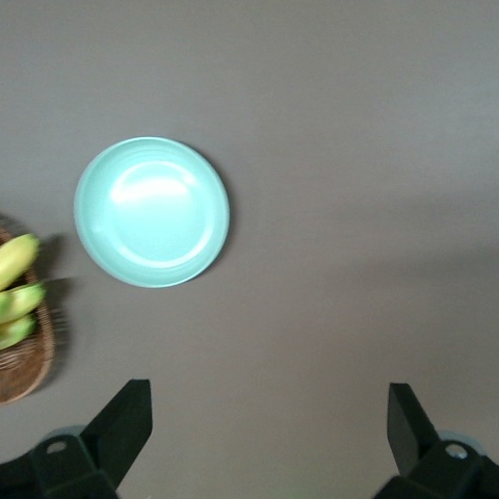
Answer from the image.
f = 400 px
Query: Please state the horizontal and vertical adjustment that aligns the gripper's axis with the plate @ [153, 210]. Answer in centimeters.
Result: The sideways and vertical offset from the gripper's axis to the plate @ [153, 210] is 18.4 cm left and 8.7 cm up.
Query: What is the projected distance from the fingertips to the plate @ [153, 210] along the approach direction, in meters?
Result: The along-axis distance from the fingertips to the plate @ [153, 210] works out to 0.392 m.
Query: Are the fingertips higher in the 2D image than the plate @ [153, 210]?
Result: No.
